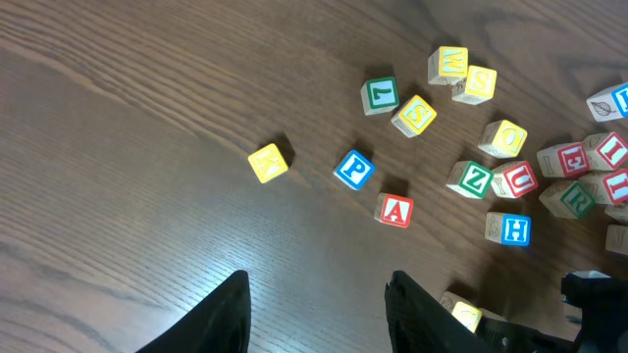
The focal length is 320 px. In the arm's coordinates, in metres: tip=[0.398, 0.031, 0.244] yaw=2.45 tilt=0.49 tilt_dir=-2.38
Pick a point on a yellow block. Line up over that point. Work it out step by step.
Yellow block: at (465, 313)
Going straight down, the gripper lands at: (300, 215)
Error right in the picture ≈ 0.171 m
Error up in the picture ≈ -0.096 m
Picture right, in the arm's axes = (cos(yaw), sin(yaw)) = (cos(2.45), sin(2.45)) = (-0.770, 0.638)
Picture up, in the arm's axes = (-sin(yaw), cos(yaw)) = (-0.638, -0.770)
Move = error right × picture right + error up × picture up = 0.171 × (-0.770, 0.638) + (-0.096) × (-0.638, -0.770) = (-0.070, 0.183) m
Goal = tip + move = (0.398, 0.031) + (-0.070, 0.183) = (0.328, 0.214) m
Length of the move = √((-0.070)² + 0.183²) = 0.196 m
Lined up before the move (within 0.02 m)? 0.196 ≥ 0.02, so no
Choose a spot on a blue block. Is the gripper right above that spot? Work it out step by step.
Blue block: at (354, 171)
Going straight down, the gripper lands at: (300, 215)
Error right in the picture ≈ 0.053 m
Error up in the picture ≈ 0.047 m
Picture right, in the arm's axes = (cos(yaw), sin(yaw)) = (cos(2.45), sin(2.45)) = (-0.770, 0.638)
Picture up, in the arm's axes = (-sin(yaw), cos(yaw)) = (-0.638, -0.770)
Move = error right × picture right + error up × picture up = 0.053 × (-0.770, 0.638) + 0.047 × (-0.638, -0.770) = (-0.071, -0.002) m
Goal = tip + move = (0.398, 0.031) + (-0.071, -0.002) = (0.327, 0.029) m
Length of the move = √((-0.071)² + (-0.002)²) = 0.071 m
Lined up (within 0.02 m)? 0.071 ≥ 0.02, so no
